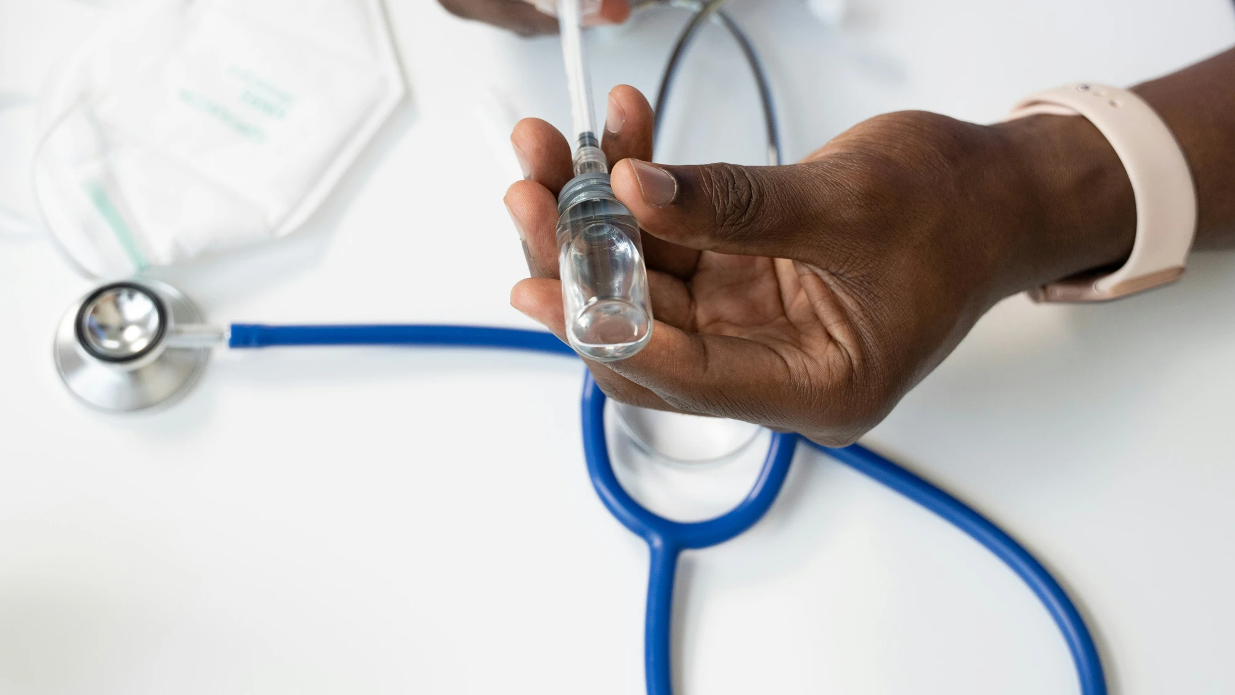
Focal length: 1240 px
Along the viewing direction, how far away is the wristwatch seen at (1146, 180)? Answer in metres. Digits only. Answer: 0.347
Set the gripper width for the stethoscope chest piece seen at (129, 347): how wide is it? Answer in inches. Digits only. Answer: 1.7
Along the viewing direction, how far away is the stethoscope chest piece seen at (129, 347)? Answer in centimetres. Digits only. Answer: 35.0
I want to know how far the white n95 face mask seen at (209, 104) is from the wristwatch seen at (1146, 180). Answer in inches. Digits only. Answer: 11.0
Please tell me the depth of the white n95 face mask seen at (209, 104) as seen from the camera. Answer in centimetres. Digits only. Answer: 38.7
